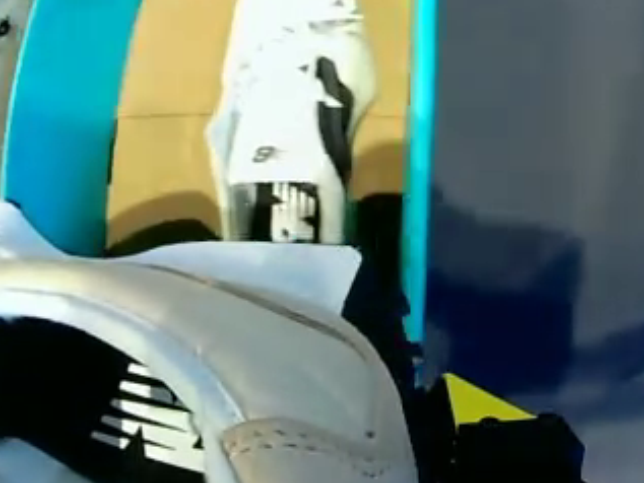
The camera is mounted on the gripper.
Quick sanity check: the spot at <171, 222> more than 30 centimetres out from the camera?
yes

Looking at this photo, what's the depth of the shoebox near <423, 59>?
It's roughly 19.8 centimetres from the lens.

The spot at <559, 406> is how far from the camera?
Depth: 32.9 centimetres.

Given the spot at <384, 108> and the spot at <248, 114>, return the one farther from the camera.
Probably the spot at <384, 108>.

